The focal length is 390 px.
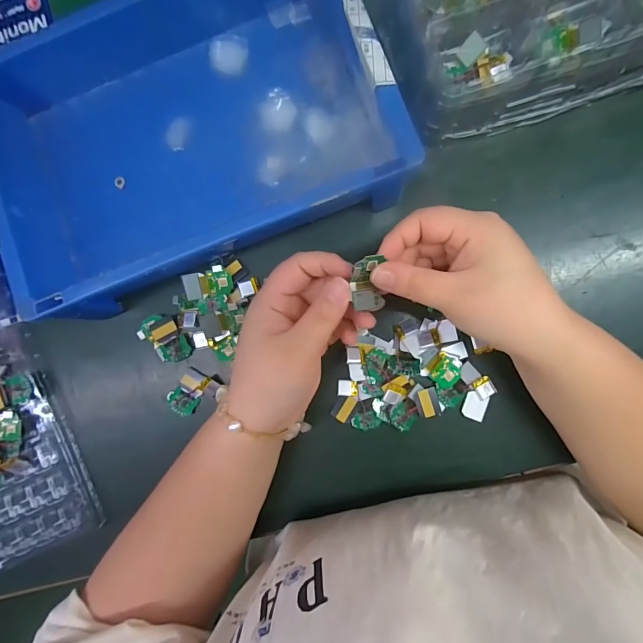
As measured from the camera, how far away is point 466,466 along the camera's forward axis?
319mm

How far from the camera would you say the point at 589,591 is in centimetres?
18.5

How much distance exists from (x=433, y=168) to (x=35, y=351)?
37.8cm

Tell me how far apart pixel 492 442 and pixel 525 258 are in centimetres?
16.4

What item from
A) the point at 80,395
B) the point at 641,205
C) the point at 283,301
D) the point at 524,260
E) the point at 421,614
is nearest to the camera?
the point at 421,614

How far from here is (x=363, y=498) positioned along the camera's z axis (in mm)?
323

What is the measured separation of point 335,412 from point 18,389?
272 mm

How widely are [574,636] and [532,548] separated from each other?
0.05 m

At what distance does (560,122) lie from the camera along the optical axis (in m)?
0.32

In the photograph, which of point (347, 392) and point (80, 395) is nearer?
point (347, 392)

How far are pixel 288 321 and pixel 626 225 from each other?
287 mm

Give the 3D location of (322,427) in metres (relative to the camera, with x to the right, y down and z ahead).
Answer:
(0.002, 0.088, 0.328)

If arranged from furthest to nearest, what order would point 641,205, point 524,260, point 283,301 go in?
point 641,205
point 283,301
point 524,260

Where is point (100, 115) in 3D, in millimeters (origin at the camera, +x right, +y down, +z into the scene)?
(-192, -180, 349)

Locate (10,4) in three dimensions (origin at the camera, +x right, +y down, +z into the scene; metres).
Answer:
(-0.297, -0.304, 0.385)

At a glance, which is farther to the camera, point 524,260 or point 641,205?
point 641,205

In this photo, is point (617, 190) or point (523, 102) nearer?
point (523, 102)

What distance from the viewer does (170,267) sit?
1.107 feet

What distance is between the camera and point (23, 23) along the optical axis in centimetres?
38.2

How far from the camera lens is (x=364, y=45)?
267 millimetres

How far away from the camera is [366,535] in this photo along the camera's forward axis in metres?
0.25

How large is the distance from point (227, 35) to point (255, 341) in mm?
272

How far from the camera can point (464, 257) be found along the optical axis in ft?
0.77
